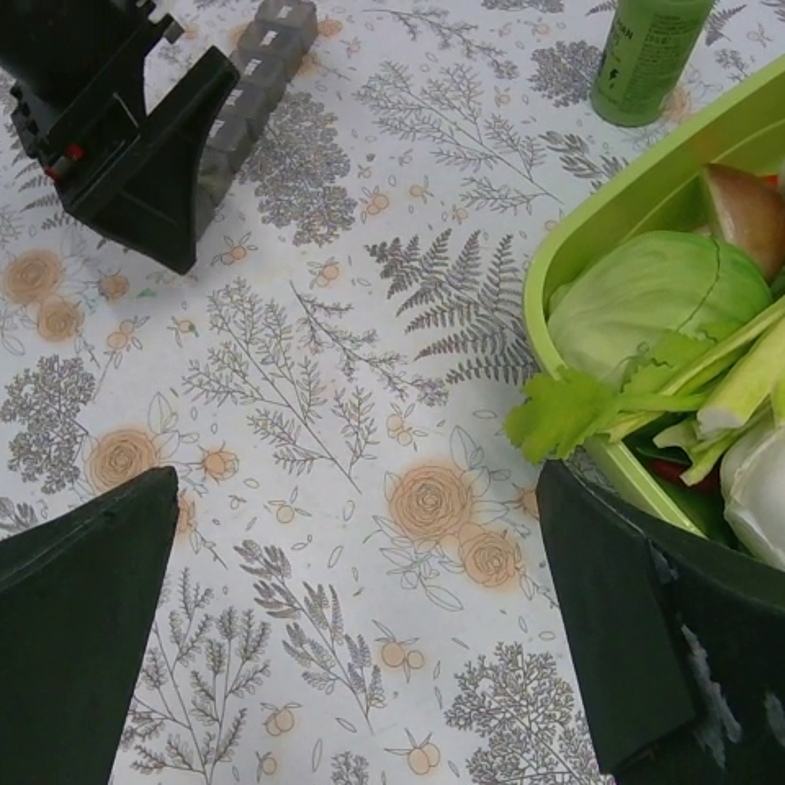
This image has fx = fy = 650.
What's the left-right separation from the fingertips to the bottle? Answer in cm. A rough figure will do. Format: JSON Count right as positive.

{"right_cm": 16}

how far do I still have to push forward to be even with the bottle
Answer in cm. A rough figure will do. Format: JSON

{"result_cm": 31}

